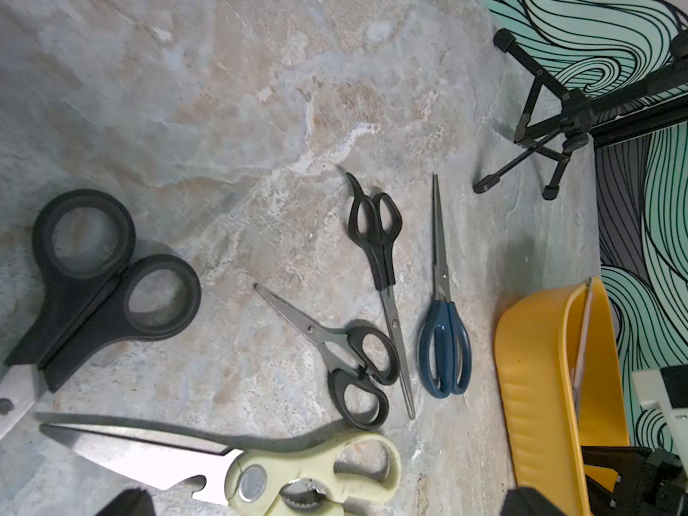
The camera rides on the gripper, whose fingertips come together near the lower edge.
Question: What's the left-right, up-down, front-back correction to get the jaws on the large scissors at (x=85, y=318)? Report lengths in cm.
Answer: Left by 9.2 cm; up by 1.9 cm; forward by 5.9 cm.

